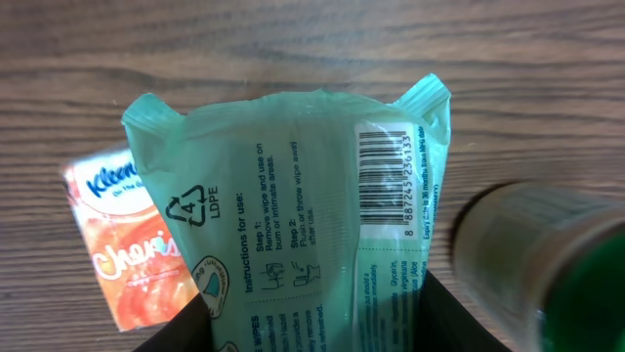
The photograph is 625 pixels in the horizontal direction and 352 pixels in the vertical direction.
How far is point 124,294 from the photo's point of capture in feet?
0.414

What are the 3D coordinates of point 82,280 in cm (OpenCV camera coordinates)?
(-11.2, 5.0, 15.2)

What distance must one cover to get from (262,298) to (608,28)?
0.611ft

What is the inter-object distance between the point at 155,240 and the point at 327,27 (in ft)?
0.368

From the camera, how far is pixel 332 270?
0.243ft

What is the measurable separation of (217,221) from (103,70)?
11.0cm

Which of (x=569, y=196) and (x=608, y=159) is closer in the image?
(x=569, y=196)

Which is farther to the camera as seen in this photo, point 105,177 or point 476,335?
point 105,177

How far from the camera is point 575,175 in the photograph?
0.504 feet

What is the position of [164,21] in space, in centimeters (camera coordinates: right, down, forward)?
(-6.3, -6.6, 13.4)

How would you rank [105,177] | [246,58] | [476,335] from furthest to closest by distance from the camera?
[246,58] → [105,177] → [476,335]

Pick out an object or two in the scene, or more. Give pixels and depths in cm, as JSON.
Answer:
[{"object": "orange tissue pack", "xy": [123, 243], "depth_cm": 12.1}, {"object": "pale green wipes packet", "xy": [292, 196], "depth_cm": 7.4}]

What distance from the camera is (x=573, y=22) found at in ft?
0.462

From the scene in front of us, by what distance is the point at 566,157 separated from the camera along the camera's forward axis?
15.2cm

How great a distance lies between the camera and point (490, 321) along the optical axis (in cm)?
16.5

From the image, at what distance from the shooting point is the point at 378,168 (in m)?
0.076

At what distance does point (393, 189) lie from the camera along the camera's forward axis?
7.6 centimetres

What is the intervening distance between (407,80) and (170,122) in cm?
10.5
